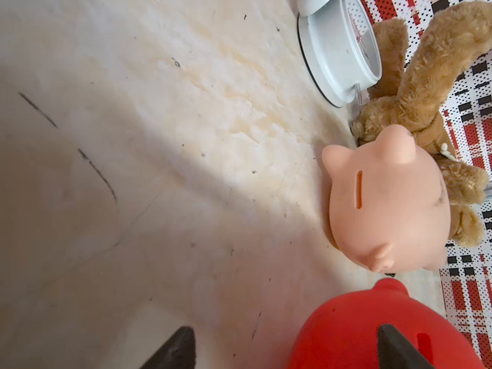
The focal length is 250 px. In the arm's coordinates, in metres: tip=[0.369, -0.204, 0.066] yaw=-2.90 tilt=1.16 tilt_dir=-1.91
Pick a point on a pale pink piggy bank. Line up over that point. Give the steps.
Pale pink piggy bank: at (389, 206)
Going straight down, the gripper lands at: (201, 332)
Offset right in the picture ≈ 0.102 m
Offset up in the picture ≈ 0.076 m
Picture right, in the arm's axes = (cos(yaw), sin(yaw)) = (cos(-2.90), sin(-2.90)) = (-0.971, -0.239)
Picture up, in the arm's axes = (-sin(yaw), cos(yaw)) = (0.239, -0.971)
Move = offset right × picture right + offset up × picture up = 0.102 × (-0.971, -0.239) + 0.076 × (0.239, -0.971) = (-0.081, -0.098) m
Goal = tip + move = (0.369, -0.204) + (-0.081, -0.098) = (0.288, -0.302) m
Length of the move = √((-0.081)² + (-0.098)²) = 0.127 m
Already lined up (within 0.02 m)? 0.127 ≥ 0.02, so no
